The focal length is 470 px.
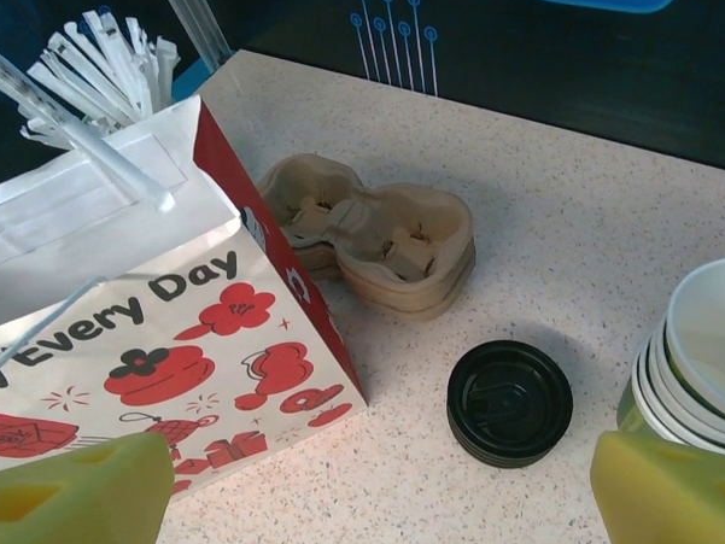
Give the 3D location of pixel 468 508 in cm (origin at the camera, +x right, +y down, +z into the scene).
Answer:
(8.3, 18.4, 36.0)

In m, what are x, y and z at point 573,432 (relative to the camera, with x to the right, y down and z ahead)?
(0.170, 0.129, 0.372)

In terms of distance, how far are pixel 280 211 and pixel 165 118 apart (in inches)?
8.06

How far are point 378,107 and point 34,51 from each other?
0.460m

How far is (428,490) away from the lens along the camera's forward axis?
37.3 cm

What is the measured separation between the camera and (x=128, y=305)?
220 mm

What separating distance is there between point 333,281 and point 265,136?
27.1cm

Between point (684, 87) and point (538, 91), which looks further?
point (538, 91)

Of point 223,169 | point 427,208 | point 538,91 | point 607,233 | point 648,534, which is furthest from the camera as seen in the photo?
point 538,91

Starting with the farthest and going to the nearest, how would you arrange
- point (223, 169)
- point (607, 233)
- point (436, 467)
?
point (607, 233) → point (436, 467) → point (223, 169)

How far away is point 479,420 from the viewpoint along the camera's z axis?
353 millimetres

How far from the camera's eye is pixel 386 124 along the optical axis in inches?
24.17

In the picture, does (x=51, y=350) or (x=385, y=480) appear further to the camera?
(x=385, y=480)

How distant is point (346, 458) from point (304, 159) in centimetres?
28.2

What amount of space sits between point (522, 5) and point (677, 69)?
0.157 metres

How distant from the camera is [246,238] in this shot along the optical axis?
219mm

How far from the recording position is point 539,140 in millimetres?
543

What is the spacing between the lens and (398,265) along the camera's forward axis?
0.426 m

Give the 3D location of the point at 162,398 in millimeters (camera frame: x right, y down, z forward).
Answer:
(-120, 76, 284)

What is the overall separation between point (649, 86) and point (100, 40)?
532mm

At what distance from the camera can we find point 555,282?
444 mm

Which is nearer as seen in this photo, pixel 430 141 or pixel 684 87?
pixel 684 87

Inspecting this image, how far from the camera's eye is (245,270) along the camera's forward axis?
0.235 m
